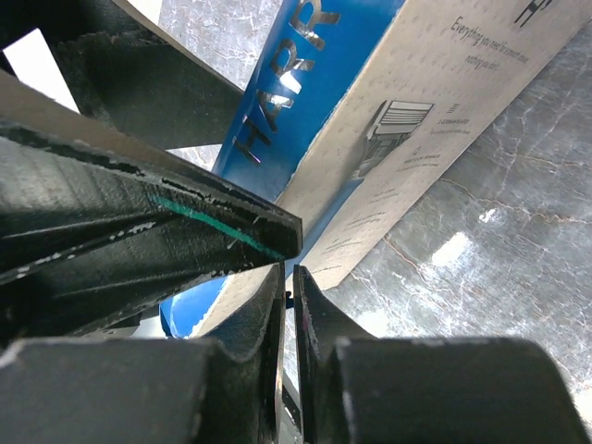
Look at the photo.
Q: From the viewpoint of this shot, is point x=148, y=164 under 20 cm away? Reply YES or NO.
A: YES
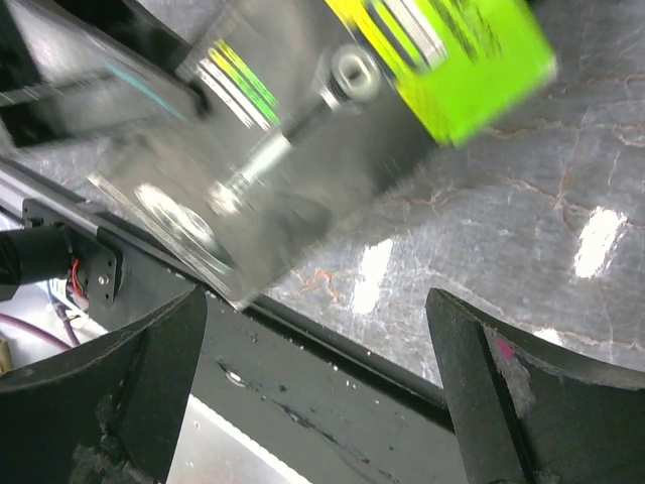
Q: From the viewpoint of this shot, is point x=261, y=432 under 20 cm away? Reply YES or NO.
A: NO
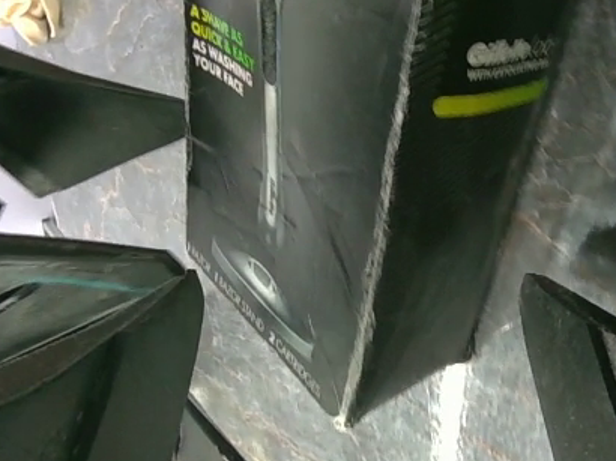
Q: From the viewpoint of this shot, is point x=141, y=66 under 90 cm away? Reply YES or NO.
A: YES
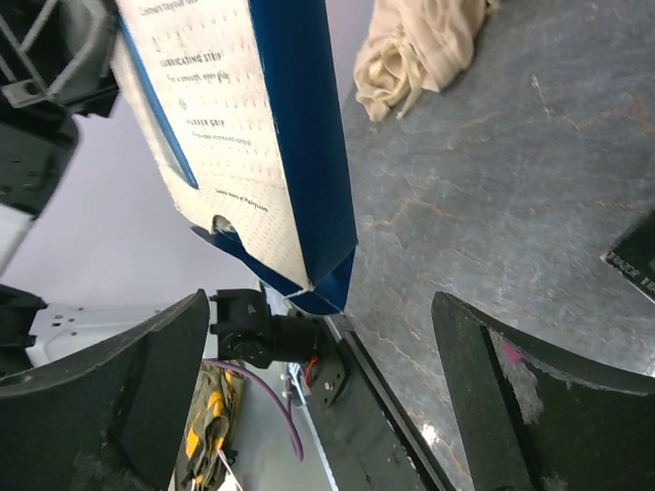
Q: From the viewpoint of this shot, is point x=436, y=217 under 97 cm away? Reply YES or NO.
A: YES
